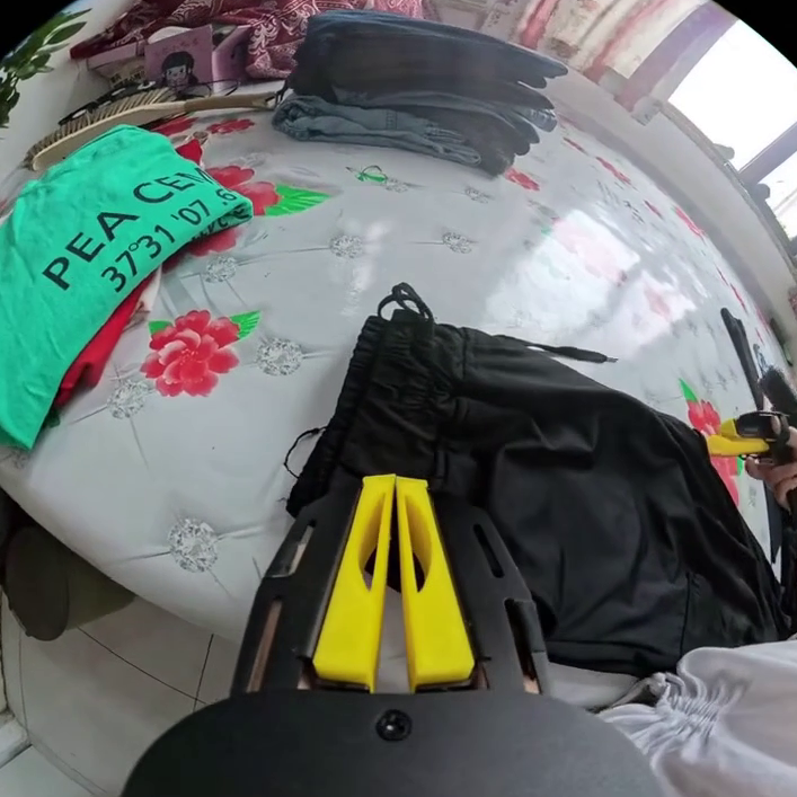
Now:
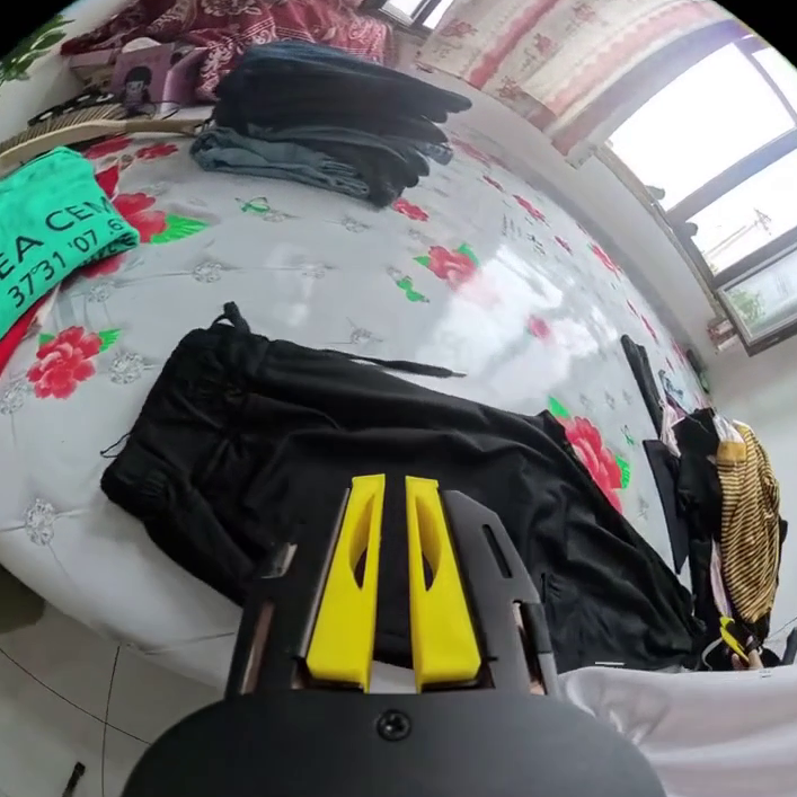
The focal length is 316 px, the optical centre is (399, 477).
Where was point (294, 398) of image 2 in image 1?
[501, 396]
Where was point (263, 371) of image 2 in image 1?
[468, 371]
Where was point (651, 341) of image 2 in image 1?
[742, 311]
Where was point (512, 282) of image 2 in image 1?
[626, 254]
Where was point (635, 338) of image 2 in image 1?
[732, 311]
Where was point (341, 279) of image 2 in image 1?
[487, 255]
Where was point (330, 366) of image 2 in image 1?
[524, 361]
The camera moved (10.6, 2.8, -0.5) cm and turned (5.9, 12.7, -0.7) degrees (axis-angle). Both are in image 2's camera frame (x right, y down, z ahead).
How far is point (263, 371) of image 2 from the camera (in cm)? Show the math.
In image 1: (468, 371)
Lens distortion: too large to triangulate
Estimated depth ≈ 22.2 cm
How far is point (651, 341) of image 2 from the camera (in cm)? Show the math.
In image 1: (742, 311)
Lens distortion: too large to triangulate
Estimated depth ≈ 103.3 cm
